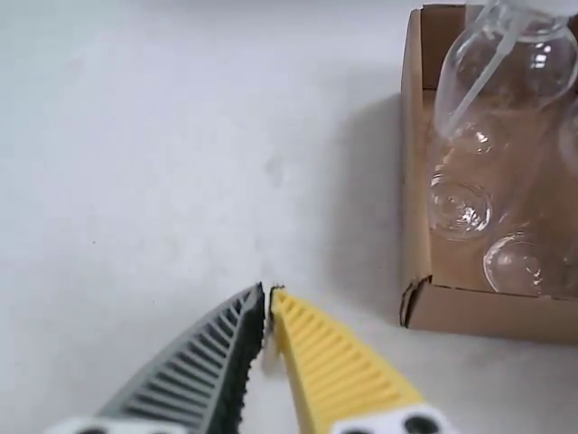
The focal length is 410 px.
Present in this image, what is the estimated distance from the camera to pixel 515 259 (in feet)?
0.609

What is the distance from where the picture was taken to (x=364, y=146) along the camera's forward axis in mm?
230

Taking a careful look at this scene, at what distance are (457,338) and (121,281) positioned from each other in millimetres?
163

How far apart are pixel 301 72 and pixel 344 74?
0.029m

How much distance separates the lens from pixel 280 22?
0.299 meters

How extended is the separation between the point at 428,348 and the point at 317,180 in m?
0.101

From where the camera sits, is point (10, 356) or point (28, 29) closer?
point (10, 356)

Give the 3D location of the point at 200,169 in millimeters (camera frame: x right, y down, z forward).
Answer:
(-53, -29, 240)

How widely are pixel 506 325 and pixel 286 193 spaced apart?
0.393 feet

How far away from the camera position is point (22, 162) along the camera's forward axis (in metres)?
0.264

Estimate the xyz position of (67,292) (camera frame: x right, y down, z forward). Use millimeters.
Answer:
(-115, 38, 211)

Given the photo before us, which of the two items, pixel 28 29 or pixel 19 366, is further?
pixel 28 29

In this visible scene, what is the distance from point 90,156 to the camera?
0.258 metres

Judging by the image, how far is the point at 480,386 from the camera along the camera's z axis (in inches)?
6.41

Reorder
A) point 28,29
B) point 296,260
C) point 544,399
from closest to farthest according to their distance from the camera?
1. point 544,399
2. point 296,260
3. point 28,29

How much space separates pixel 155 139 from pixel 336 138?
0.113 metres

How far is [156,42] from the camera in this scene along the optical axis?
30.8cm

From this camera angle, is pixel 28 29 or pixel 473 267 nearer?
pixel 473 267

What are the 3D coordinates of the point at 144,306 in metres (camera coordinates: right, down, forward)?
(-0.071, 0.043, 0.201)

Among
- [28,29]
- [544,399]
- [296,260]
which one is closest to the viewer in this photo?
[544,399]

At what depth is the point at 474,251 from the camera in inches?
7.46

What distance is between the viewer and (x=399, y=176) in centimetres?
21.6

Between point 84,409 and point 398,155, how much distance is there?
0.196 metres
